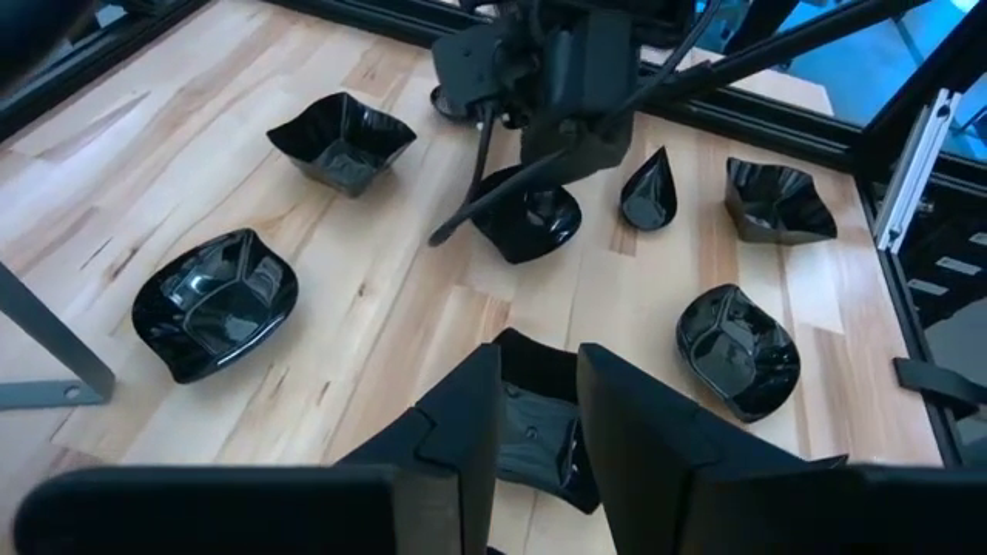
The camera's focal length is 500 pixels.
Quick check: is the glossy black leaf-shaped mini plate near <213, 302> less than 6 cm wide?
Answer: No.
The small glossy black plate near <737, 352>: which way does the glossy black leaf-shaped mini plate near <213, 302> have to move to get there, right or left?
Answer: right
